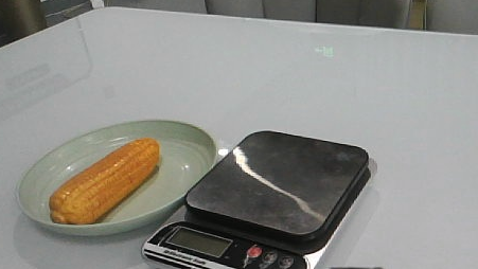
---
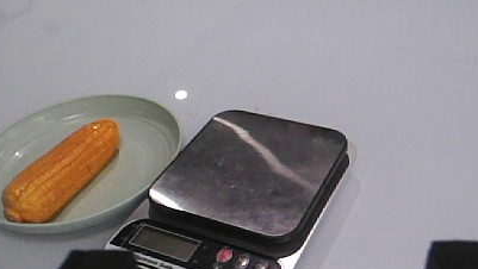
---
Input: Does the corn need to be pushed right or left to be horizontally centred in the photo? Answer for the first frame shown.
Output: Right.
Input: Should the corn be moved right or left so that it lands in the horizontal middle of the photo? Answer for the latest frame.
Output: Right.
